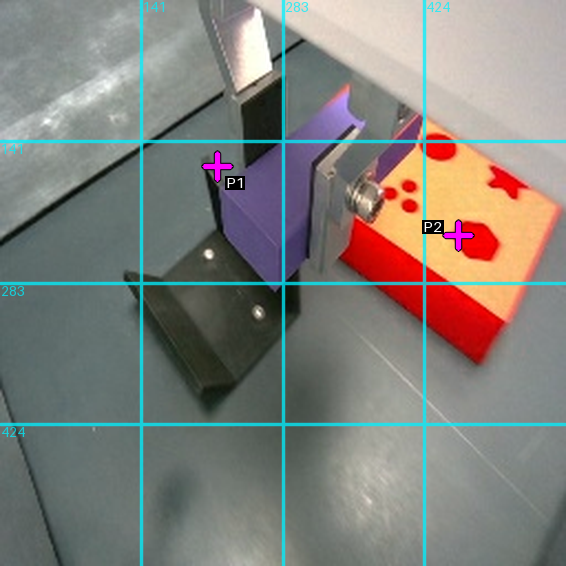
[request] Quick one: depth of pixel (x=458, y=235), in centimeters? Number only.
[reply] 28.3
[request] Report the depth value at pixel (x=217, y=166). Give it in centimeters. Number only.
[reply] 42.8
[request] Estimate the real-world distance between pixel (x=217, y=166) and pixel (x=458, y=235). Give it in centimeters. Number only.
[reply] 27.7
